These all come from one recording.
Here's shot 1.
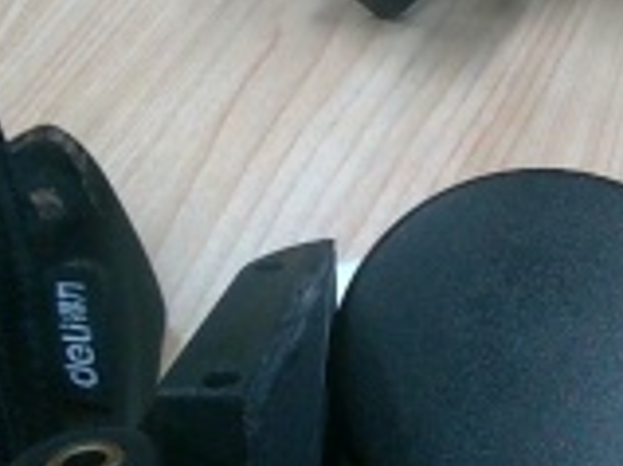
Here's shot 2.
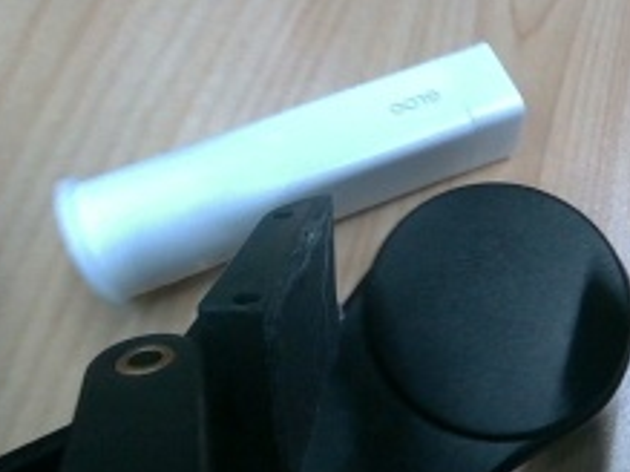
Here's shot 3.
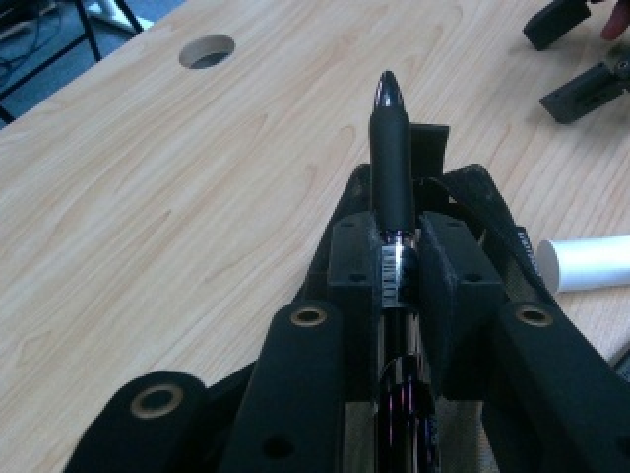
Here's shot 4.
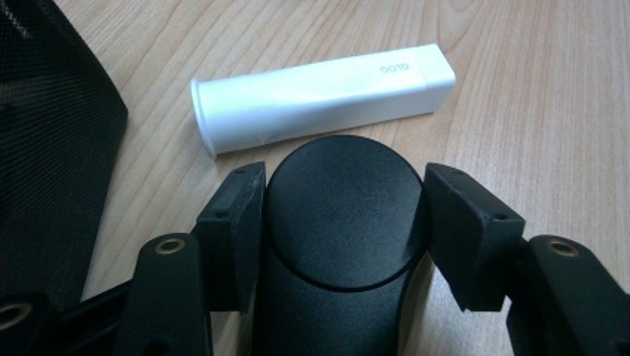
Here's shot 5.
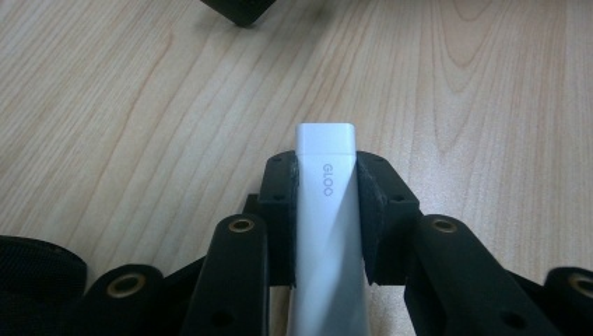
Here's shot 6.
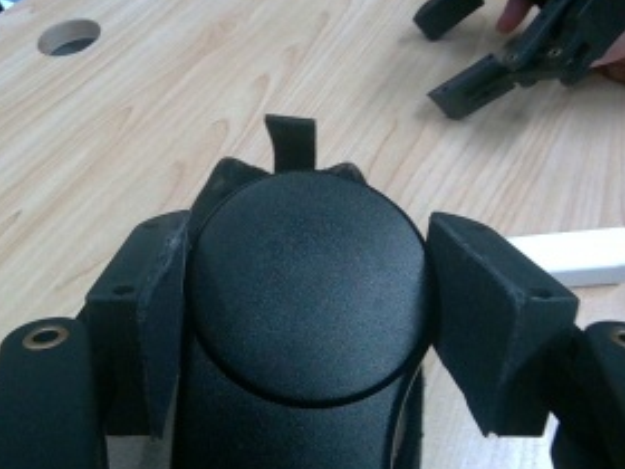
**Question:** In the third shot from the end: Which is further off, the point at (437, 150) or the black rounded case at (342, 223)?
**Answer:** the point at (437, 150)

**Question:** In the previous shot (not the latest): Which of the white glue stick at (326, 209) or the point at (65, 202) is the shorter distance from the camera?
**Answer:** the white glue stick at (326, 209)

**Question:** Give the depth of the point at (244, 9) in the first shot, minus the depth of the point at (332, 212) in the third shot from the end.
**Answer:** 18.9cm

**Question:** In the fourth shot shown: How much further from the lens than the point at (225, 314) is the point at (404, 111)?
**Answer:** 3.7cm

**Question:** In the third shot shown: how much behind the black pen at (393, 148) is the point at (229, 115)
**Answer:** 18.7cm

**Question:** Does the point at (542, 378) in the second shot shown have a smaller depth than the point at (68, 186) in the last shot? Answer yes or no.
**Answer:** yes

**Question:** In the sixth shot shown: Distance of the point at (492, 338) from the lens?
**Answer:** 8.0cm

